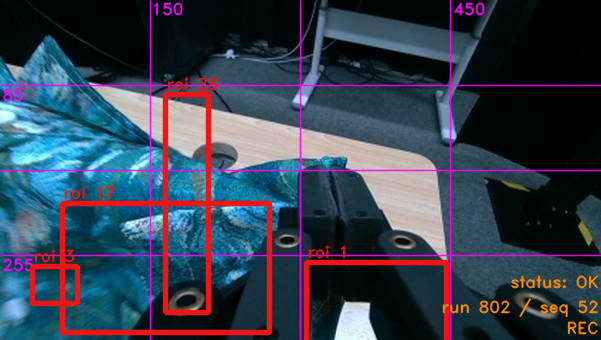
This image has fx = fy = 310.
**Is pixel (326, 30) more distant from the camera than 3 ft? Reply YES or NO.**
YES

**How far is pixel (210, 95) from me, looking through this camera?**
5.0 ft

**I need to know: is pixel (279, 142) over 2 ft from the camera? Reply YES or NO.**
NO

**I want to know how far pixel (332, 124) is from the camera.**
4.7 ft

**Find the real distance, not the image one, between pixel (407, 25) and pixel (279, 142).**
4.6 ft

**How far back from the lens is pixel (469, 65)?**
5.4 ft

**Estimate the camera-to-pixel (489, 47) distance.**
5.1 ft

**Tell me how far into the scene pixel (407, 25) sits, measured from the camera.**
4.8 ft

